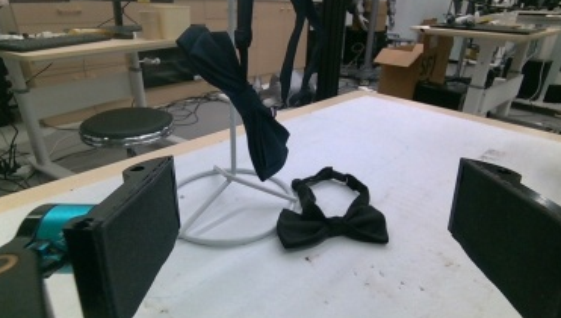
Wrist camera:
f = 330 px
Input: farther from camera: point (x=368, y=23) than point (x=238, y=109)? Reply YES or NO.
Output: YES
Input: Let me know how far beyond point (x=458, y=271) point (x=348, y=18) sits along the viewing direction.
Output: approx. 325.5 cm
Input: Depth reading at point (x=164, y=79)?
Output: approx. 269.6 cm
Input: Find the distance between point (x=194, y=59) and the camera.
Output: approx. 20.8 cm
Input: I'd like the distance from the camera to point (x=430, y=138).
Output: approx. 51.5 cm
